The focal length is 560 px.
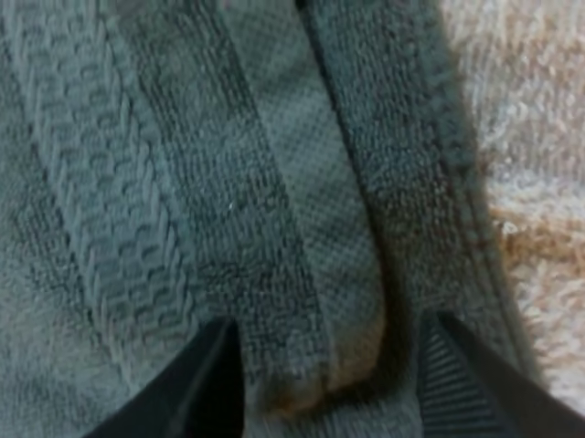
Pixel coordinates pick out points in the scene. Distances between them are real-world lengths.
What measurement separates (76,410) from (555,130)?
13.5 centimetres

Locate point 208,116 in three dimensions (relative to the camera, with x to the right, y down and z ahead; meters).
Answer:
(-0.022, -0.026, 0.132)

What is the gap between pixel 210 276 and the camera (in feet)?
0.436

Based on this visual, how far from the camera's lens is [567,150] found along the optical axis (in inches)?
4.85

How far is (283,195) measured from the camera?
5.07 inches

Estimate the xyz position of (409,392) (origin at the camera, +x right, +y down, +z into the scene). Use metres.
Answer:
(0.027, 0.040, 0.136)

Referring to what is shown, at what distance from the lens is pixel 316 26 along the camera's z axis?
130 millimetres

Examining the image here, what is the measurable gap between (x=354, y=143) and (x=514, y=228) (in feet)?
0.136

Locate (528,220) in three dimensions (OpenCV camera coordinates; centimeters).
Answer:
(5.2, -0.1, 12.6)

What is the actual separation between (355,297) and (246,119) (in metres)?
0.049

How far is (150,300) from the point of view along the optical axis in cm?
13.6

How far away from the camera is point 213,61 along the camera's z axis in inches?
5.20

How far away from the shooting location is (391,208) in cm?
13.0

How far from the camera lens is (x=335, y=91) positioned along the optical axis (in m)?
0.131

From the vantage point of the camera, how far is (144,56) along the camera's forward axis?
13.3cm

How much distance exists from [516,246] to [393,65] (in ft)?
0.168

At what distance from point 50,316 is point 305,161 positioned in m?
0.077

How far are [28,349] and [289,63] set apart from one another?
0.098 metres
